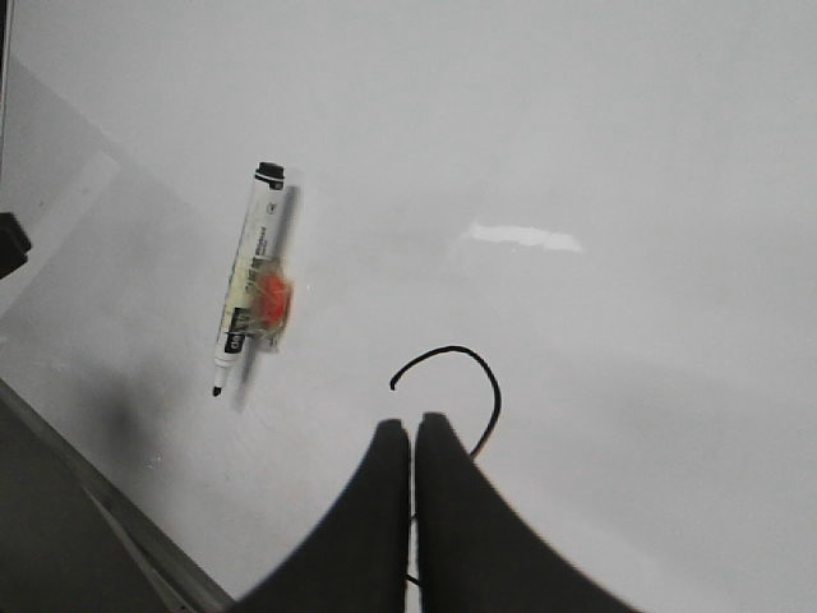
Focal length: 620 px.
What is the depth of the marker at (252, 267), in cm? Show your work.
Actual span: about 12.0 cm
Edges: (232, 367), (274, 165)
Apparent span = sqrt((274 - 232)^2 + (367 - 165)^2) = 206 px
Distance from the camera = focal length * actual span / apparent span = 620 * 12.0 / 206 = 36.1 cm
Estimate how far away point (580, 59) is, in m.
0.234
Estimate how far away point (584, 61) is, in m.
0.234
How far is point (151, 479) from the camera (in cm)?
46.8
